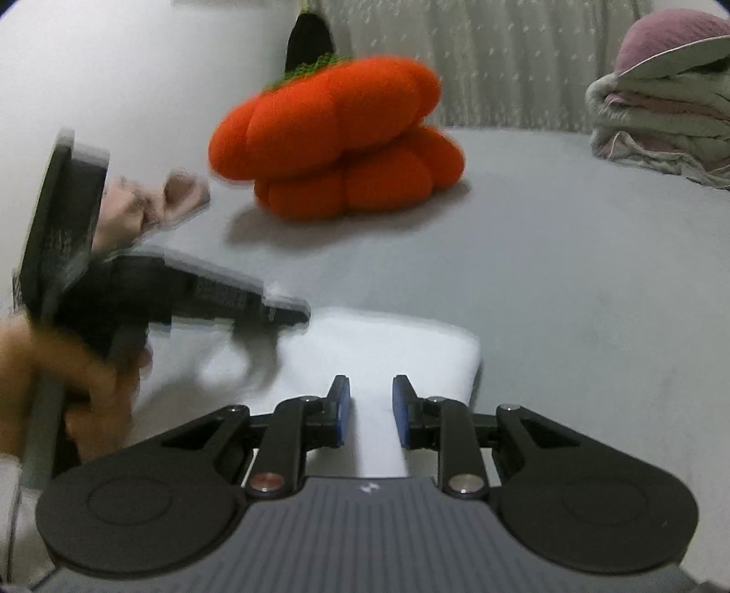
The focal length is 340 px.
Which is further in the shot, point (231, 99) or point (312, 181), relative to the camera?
point (231, 99)

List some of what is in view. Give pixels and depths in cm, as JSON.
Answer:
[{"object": "pinkish cloth", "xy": [154, 205], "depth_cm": 69.1}]

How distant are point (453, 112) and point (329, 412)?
2.56m

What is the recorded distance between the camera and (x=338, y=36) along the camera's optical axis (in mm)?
2118

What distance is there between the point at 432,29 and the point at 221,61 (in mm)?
1493

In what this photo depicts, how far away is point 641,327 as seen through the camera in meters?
0.21

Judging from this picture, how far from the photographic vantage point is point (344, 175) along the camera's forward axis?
1.495ft

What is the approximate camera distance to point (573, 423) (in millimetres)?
169

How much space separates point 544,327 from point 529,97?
2.35 metres

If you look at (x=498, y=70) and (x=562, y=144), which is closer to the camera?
(x=562, y=144)

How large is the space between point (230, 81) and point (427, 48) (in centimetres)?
141.8

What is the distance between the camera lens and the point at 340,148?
0.39 metres

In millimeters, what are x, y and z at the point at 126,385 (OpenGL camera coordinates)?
(-136, -47, -150)

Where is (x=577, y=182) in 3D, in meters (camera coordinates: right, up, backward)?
(0.403, 0.230, -0.527)

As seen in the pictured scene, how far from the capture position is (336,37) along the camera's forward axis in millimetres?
2125

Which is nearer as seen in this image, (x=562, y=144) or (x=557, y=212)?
(x=557, y=212)

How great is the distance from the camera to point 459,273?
33.3 centimetres

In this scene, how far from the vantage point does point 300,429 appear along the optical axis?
7.8 centimetres
